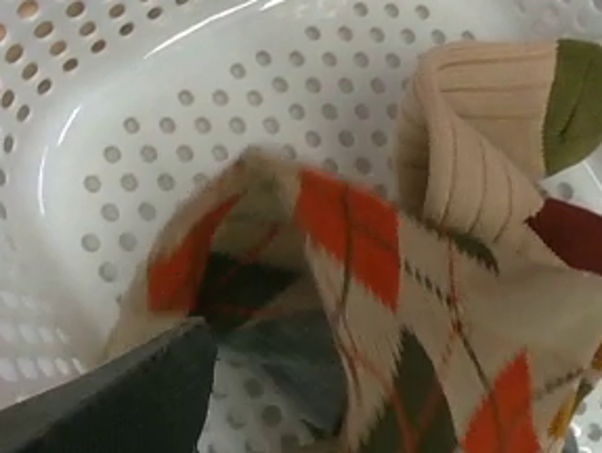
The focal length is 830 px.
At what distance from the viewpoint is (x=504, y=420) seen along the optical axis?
23.2 cm

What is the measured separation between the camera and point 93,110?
0.306 meters

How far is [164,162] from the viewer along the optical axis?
0.306 meters

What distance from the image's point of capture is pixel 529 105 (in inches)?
11.00

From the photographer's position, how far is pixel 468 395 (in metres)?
0.229

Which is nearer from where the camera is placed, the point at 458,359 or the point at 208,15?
the point at 458,359

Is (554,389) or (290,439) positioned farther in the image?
(290,439)

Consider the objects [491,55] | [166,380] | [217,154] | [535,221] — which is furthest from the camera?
[217,154]

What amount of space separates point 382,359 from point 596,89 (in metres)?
0.131

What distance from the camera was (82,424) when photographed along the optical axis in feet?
0.340

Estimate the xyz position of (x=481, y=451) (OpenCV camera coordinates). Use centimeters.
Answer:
(5.1, 6.4, 22.9)

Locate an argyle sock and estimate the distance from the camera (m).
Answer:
(407, 437), 0.224 m

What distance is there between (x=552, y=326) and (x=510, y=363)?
18mm

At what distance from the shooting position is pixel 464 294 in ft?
0.762

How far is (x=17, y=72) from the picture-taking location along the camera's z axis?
0.904 ft

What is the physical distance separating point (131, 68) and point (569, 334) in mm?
179

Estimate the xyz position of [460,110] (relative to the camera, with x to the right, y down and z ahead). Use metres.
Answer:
(0.054, -0.040, 0.277)

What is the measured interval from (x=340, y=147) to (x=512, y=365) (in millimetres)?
113
